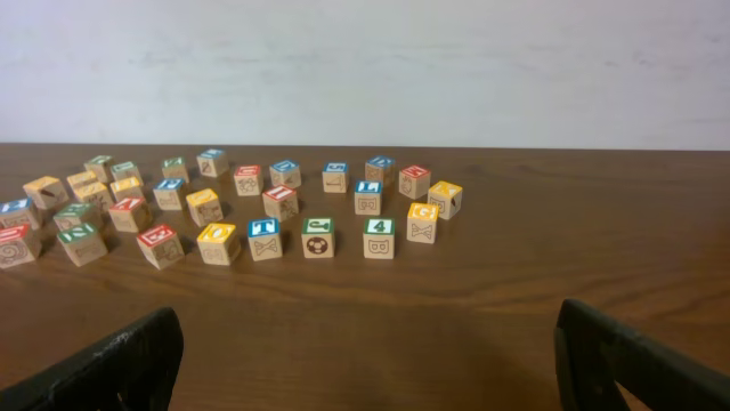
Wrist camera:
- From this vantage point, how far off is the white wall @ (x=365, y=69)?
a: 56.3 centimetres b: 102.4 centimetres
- a
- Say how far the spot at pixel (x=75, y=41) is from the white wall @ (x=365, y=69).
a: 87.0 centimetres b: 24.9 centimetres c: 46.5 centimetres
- c
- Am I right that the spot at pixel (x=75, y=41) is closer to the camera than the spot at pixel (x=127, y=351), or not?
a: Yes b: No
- b
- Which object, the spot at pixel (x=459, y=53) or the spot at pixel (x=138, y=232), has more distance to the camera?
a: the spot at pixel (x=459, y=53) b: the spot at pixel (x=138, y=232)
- a
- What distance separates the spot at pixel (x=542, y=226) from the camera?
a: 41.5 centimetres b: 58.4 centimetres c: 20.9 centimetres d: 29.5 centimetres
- a
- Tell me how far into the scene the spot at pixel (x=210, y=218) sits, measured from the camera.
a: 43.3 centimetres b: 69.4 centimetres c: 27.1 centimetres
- a
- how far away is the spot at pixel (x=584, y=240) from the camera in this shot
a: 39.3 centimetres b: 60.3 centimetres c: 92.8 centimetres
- a
